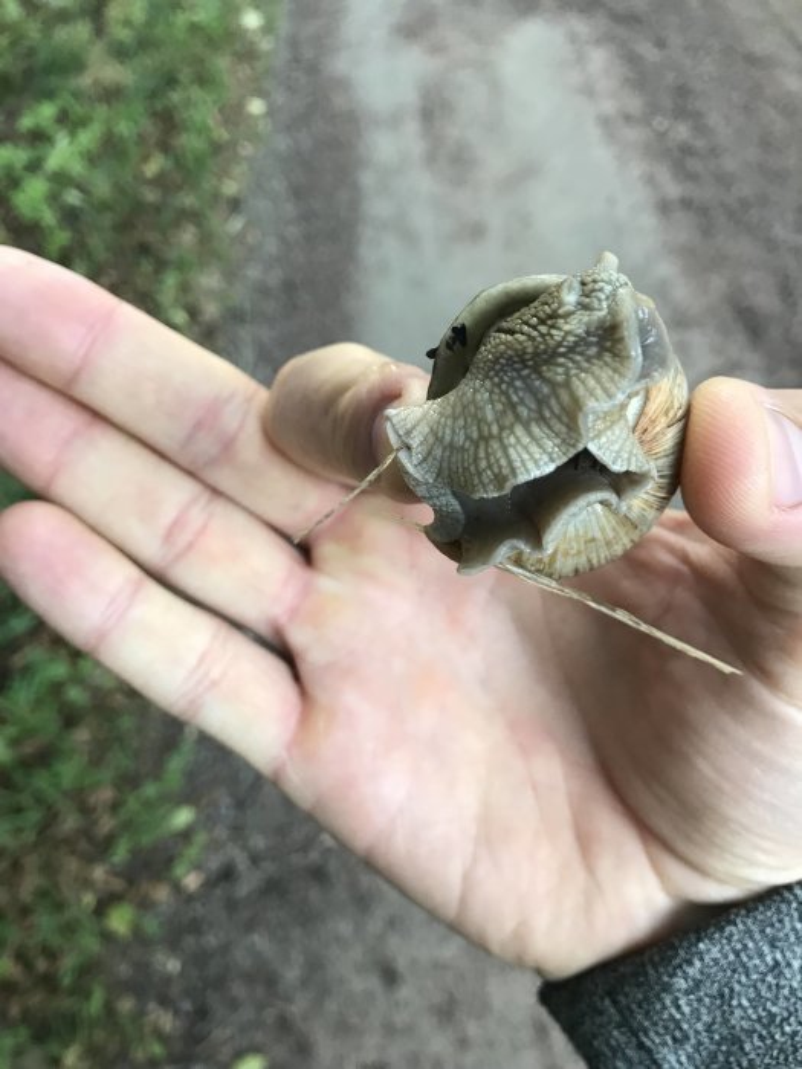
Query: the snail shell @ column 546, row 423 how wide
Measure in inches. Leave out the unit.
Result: 1.5
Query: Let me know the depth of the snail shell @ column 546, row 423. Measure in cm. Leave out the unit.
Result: 18.9
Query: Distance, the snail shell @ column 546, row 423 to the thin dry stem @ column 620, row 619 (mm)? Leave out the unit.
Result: 44
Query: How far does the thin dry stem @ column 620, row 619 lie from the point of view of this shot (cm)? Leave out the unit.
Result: 22.4
